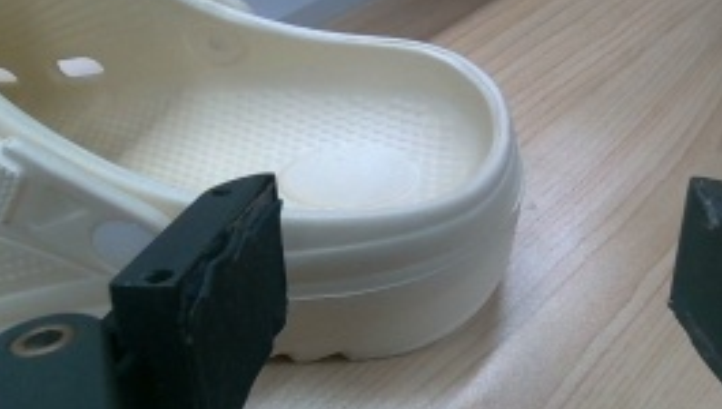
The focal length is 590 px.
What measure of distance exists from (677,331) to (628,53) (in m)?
0.140

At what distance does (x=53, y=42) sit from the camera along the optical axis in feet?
0.620

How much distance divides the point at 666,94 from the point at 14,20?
0.230 m

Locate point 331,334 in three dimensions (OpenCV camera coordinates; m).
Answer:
(-0.008, 0.035, 0.162)

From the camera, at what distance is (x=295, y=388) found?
0.563ft

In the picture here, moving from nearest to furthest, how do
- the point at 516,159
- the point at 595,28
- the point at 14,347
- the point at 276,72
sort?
the point at 14,347 → the point at 516,159 → the point at 276,72 → the point at 595,28

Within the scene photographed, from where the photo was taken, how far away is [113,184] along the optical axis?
0.447 feet

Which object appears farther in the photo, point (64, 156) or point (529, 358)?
point (529, 358)

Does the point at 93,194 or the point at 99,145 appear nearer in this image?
the point at 93,194

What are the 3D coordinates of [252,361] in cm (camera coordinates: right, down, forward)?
(-1.6, 2.4, 9.4)

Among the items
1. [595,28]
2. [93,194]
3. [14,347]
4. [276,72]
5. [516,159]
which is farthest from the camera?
[595,28]

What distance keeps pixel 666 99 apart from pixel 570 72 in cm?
4.2

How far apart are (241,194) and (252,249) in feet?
0.037

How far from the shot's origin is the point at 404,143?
0.182 m

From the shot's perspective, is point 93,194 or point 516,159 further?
point 516,159

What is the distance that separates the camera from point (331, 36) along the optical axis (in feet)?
0.602

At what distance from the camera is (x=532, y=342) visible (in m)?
0.172

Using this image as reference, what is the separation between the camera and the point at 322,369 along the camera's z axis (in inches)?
6.86

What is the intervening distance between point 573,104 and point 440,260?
123mm

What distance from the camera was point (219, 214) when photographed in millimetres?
93

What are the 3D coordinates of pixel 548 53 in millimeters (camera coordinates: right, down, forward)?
(85, -68, 259)

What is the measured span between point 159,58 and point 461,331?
0.126 m

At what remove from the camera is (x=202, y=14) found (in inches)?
7.20
